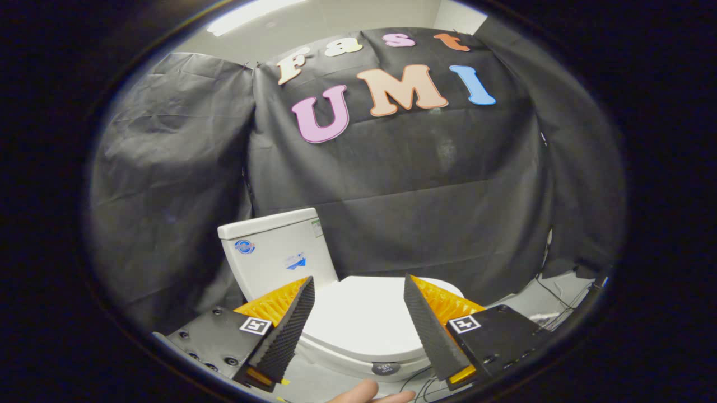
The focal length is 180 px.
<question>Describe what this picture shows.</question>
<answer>A fisheye view shows two black and yellow gripper fingers in front of a white toilet, with a black cloth backdrop behind it that has colourful letters spelling "Fast UMI".</answer>
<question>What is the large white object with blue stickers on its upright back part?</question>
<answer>It is a toilet.</answer>
<question>The tank at <274, 254> — depth? Answer in mm. Leave out the unit.</question>
<answer>459</answer>
